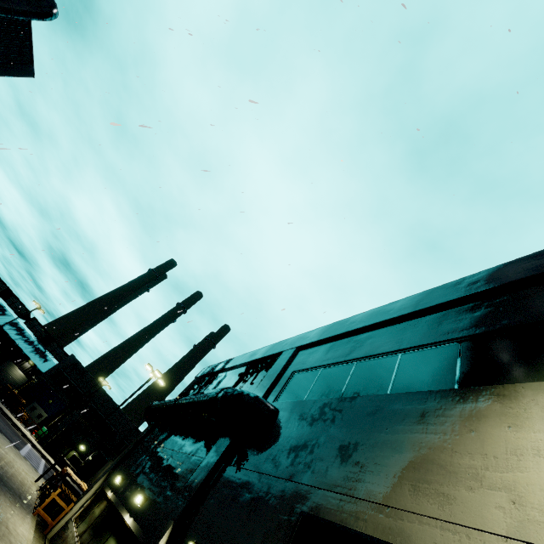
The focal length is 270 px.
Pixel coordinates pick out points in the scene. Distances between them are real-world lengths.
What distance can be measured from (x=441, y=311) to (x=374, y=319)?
2111mm

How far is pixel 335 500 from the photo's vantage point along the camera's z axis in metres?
4.87

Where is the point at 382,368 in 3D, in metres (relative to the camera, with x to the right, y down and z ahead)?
(2.96, 2.59, 7.31)

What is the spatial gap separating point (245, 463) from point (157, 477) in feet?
18.1

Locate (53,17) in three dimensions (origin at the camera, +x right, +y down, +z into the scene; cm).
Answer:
(-1415, -1653, 1766)

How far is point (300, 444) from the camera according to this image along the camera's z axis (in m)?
6.74

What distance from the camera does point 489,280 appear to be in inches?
267

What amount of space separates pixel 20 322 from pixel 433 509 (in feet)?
230

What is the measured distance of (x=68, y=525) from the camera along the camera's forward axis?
12.7 m

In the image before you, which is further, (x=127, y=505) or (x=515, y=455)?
(x=127, y=505)

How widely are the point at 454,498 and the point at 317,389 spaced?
4.97 metres

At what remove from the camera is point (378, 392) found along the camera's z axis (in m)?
6.64

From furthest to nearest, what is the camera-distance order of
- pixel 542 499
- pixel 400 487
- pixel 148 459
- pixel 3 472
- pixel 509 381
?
pixel 3 472, pixel 148 459, pixel 509 381, pixel 400 487, pixel 542 499

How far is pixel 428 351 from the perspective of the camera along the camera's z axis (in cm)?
667

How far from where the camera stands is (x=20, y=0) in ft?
53.0

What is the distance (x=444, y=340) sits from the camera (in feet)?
21.2

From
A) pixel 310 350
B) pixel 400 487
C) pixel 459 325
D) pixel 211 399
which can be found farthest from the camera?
pixel 310 350

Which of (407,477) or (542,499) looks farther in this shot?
(407,477)

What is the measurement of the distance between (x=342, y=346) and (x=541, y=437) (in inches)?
238

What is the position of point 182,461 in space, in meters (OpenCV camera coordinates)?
(-3.42, 7.22, 10.38)

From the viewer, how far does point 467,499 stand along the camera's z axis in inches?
143

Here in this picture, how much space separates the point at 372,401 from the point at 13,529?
14.1 meters

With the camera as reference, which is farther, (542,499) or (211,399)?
(211,399)
